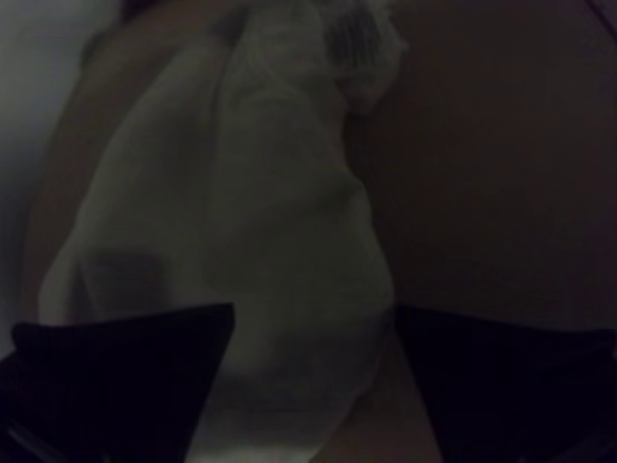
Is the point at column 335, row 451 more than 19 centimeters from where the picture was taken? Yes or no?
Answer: no
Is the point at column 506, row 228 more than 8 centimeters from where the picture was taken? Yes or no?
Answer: yes
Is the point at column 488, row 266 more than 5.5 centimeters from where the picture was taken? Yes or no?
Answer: yes
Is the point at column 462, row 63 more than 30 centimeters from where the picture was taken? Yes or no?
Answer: no
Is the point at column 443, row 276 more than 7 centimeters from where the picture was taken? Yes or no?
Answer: yes
